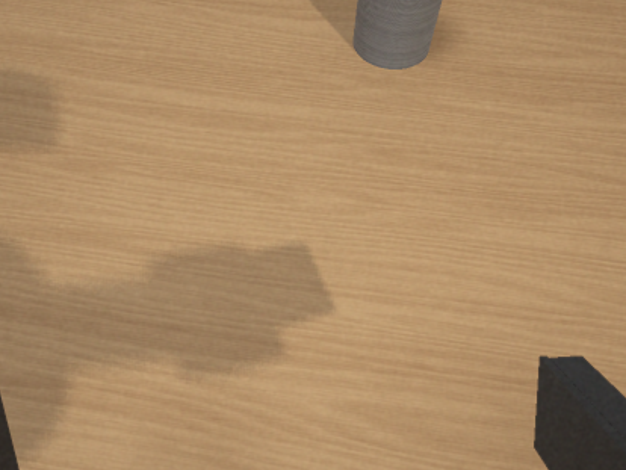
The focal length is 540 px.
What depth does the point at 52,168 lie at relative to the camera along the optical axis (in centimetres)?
23.5

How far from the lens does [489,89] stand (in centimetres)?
26.9

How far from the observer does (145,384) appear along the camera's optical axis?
0.186 metres

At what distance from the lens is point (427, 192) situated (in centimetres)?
23.4

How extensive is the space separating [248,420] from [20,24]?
240mm

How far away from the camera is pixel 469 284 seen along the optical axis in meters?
0.211

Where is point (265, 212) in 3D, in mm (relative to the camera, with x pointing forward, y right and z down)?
(226, -20, -9)

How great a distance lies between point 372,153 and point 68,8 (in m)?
0.186

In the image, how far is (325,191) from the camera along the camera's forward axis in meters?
0.233

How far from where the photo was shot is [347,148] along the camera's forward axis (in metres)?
0.246

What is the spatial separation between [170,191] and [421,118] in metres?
0.120

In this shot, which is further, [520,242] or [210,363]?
[520,242]

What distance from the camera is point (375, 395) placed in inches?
7.36

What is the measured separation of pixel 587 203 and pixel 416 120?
82 millimetres

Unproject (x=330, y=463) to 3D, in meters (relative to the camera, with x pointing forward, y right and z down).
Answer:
(0.175, 0.006, 0.074)

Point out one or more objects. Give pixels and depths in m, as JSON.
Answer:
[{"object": "cylinder", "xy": [398, 8], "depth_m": 0.246}]
